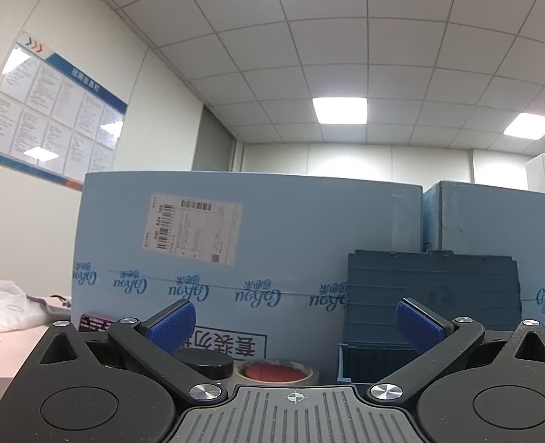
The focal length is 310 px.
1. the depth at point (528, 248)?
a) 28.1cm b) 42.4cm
a
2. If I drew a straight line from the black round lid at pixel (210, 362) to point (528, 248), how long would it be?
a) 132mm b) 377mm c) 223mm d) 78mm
b
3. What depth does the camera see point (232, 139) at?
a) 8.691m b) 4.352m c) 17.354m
b
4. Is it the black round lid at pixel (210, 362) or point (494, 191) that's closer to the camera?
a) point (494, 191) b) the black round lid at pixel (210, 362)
b
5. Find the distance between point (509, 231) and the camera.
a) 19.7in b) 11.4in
b
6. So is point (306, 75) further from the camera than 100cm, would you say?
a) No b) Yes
b
